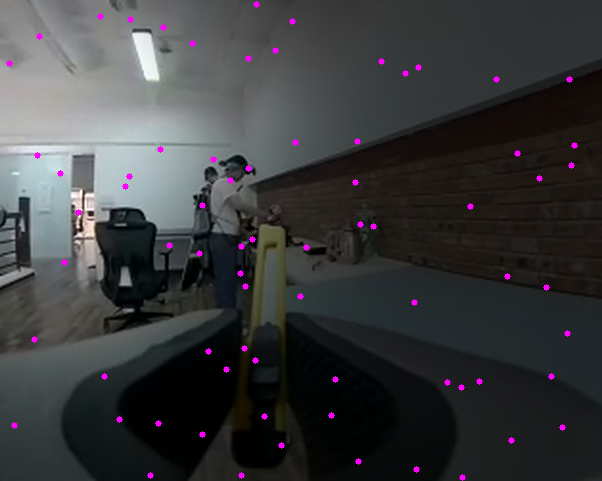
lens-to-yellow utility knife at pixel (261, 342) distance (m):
0.1
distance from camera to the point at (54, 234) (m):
4.0
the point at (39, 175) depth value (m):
3.8
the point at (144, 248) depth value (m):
2.0
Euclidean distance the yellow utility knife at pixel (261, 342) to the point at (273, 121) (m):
3.1
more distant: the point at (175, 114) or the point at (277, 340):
point at (175, 114)
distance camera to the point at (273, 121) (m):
2.9
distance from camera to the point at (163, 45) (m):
2.4
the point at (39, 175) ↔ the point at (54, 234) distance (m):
1.1
